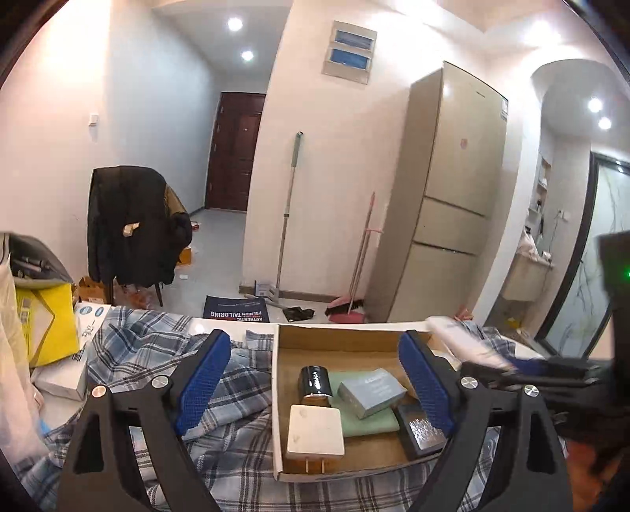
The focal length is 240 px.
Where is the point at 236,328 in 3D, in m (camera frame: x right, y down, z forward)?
(-0.114, 0.091, 0.333)

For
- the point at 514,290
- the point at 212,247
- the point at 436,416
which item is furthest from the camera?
the point at 212,247

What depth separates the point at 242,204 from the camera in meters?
4.003

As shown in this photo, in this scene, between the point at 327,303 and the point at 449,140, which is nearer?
the point at 449,140

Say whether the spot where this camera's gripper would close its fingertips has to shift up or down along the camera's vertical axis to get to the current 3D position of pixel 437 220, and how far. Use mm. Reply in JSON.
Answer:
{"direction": "up", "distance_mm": 279}

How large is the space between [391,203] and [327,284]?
2.450ft

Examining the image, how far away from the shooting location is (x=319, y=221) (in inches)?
63.21

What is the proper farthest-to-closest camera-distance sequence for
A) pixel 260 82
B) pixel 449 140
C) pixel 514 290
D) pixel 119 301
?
pixel 260 82, pixel 514 290, pixel 119 301, pixel 449 140

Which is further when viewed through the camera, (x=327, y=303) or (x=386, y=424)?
(x=327, y=303)

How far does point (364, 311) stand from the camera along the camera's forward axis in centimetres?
179.2

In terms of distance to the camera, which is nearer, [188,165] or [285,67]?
[285,67]

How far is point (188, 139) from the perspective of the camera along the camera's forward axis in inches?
104.39

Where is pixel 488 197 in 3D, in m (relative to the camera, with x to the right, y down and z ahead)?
(1.025, -0.406, 1.114)

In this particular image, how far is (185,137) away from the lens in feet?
8.366

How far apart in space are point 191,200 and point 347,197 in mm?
2821

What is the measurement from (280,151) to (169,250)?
0.905 meters

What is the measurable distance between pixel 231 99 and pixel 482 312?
459.6cm

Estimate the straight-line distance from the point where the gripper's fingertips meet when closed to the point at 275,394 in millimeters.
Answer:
107

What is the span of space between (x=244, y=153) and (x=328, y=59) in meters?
2.851

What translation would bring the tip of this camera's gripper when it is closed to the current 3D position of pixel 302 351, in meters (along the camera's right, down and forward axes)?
(-0.016, 0.077, 0.170)

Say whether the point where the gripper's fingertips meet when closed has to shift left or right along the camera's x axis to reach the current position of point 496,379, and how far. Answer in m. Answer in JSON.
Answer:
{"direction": "right", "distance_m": 0.119}

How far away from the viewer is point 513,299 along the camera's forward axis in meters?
1.554

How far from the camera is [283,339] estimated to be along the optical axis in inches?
11.54

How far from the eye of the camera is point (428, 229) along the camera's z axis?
1183mm

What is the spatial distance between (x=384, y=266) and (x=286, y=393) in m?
1.413

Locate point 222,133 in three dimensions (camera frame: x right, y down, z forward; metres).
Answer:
(-1.590, -2.282, 3.496)

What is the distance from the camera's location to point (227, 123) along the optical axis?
343.9cm
